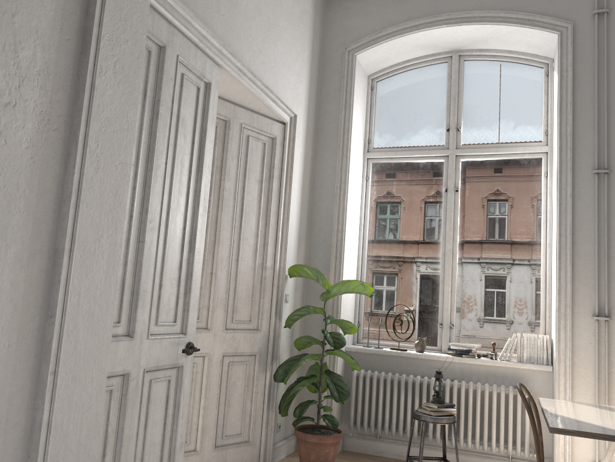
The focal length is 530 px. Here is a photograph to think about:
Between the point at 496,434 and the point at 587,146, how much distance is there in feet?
8.23

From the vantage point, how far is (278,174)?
4.46m

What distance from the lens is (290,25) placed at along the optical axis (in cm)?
459

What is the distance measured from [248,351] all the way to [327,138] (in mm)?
2203

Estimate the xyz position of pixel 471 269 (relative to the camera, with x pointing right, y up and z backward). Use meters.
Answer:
(1.54, -0.32, -5.01)

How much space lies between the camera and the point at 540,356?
4.50 m

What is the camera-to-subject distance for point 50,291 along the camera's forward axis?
2.23m

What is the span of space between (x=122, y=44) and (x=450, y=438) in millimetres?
4000

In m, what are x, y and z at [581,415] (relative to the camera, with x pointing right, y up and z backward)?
(1.58, -1.03, -3.07)

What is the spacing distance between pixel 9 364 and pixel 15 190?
67cm

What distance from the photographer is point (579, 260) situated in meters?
4.24

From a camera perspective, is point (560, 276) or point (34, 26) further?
point (560, 276)

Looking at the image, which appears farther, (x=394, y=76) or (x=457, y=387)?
(x=394, y=76)

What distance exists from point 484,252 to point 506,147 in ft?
3.32

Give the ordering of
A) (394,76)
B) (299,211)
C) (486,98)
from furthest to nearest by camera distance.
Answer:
(394,76)
(486,98)
(299,211)

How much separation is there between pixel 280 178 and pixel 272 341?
1.35m

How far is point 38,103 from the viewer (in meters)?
2.16

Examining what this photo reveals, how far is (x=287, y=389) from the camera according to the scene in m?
4.40

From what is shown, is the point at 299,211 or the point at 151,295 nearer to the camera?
the point at 151,295

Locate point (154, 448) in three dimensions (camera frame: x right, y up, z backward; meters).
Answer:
(-0.86, -1.19, -2.98)

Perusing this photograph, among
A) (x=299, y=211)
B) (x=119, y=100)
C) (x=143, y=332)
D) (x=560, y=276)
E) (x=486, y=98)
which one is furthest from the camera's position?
(x=486, y=98)

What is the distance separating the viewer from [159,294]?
299 centimetres

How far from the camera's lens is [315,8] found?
5.15 m
